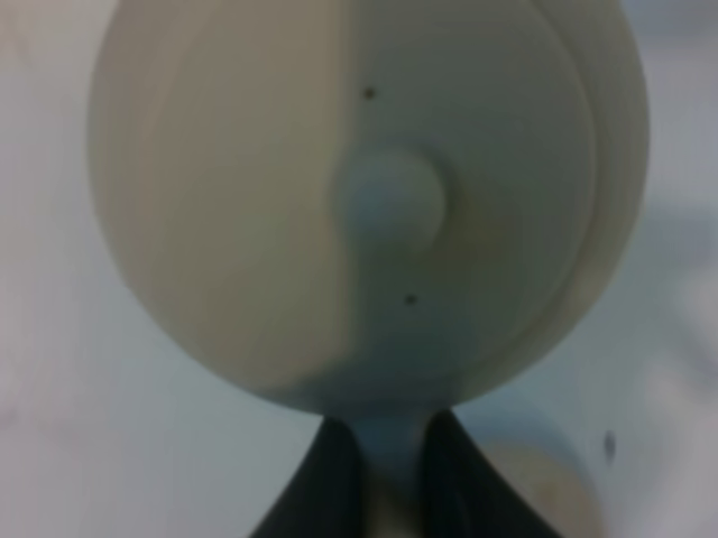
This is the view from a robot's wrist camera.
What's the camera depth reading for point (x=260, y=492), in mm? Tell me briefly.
It's about 226 mm away.
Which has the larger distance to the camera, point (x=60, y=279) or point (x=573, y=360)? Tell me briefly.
Point (x=573, y=360) lies farther out.
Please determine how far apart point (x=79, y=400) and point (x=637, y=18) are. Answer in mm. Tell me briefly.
Around 246 mm.
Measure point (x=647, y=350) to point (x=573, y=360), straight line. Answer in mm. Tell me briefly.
About 34 mm apart.
